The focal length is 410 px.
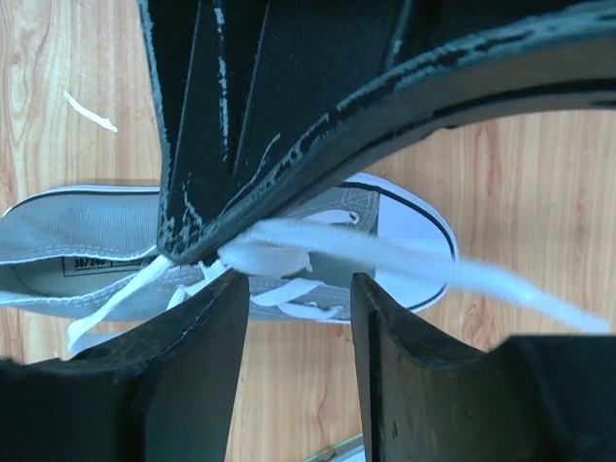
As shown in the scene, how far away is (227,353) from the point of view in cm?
10.9

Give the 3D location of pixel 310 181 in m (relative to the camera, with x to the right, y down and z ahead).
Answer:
(0.001, -0.011, 0.091)

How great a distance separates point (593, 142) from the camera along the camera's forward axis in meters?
0.292

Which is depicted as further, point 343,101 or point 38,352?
point 38,352

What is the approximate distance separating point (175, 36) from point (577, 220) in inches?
12.13

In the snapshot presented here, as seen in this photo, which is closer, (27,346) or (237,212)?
(237,212)

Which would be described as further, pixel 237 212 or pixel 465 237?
pixel 465 237

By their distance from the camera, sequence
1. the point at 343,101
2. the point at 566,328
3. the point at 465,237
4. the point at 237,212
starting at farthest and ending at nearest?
1. the point at 566,328
2. the point at 465,237
3. the point at 237,212
4. the point at 343,101

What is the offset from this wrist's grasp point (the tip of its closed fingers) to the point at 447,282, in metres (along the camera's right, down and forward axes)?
(0.086, 0.013, 0.092)

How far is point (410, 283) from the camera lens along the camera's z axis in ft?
0.766

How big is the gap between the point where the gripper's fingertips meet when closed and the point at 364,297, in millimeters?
40

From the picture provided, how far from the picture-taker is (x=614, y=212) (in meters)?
0.303

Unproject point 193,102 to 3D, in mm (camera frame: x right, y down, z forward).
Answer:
(-27, -31, 100)

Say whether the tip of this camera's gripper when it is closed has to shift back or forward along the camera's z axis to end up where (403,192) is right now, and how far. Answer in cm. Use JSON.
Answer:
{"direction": "forward", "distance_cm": 9.3}

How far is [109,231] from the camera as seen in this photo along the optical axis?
0.671 feet

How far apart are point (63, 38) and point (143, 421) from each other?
0.242 meters

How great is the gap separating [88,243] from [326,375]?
0.171m

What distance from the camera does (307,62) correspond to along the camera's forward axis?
76mm

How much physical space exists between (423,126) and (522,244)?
252 mm

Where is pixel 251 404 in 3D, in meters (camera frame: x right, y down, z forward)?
(-0.037, 0.115, 0.274)

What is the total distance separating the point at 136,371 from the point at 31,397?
26 millimetres

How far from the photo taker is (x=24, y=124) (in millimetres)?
229

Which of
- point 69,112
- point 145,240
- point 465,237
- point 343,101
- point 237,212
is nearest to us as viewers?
point 343,101

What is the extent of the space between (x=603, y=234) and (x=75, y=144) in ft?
1.194

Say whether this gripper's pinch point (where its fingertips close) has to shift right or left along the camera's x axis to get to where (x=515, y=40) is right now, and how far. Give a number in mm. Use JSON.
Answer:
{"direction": "right", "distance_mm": 29}

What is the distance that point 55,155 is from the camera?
234 mm

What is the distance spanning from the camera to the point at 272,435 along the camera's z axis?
27.9cm
